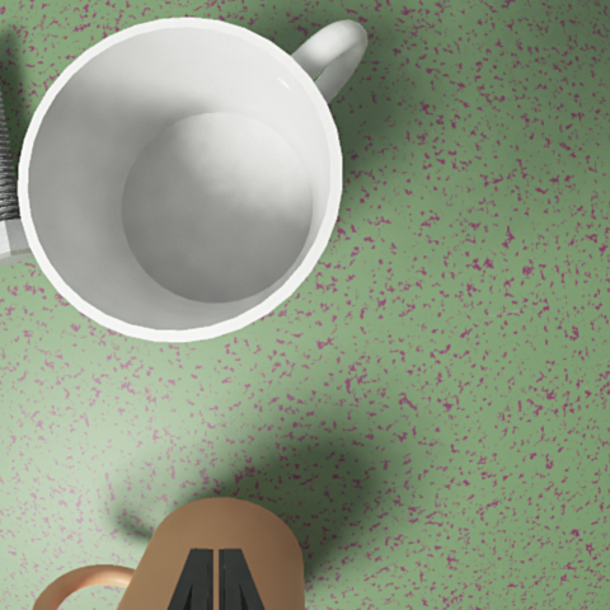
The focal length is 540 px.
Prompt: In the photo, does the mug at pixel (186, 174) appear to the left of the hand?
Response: Yes

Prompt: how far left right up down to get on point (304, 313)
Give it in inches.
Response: Right 1.5 in, up 0.9 in

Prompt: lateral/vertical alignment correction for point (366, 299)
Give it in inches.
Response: Right 2.6 in, up 1.2 in

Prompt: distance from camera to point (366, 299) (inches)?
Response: 9.3 in

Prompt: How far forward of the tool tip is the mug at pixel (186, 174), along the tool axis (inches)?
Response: 6.1 in

